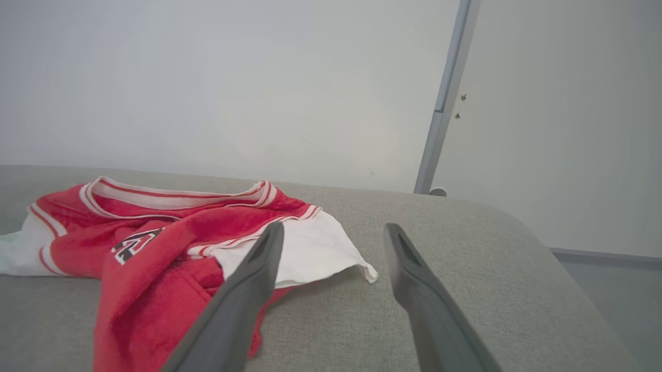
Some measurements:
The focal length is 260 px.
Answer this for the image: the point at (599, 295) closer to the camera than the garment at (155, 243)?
No.

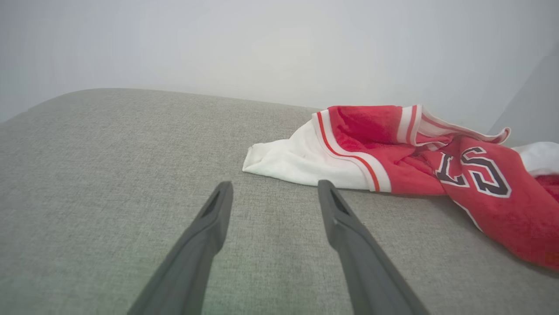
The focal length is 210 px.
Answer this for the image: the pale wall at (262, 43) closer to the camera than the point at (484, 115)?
Yes.

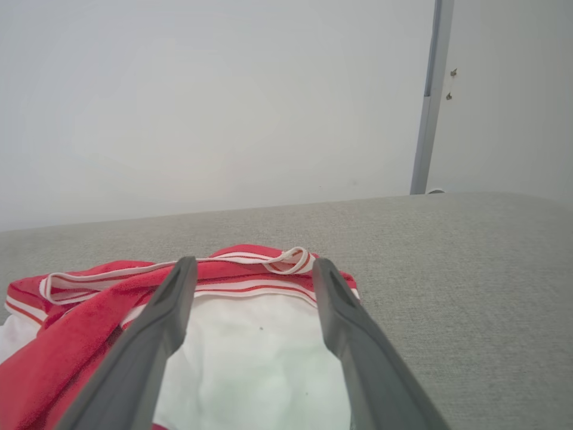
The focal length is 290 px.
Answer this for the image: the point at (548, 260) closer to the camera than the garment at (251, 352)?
No.

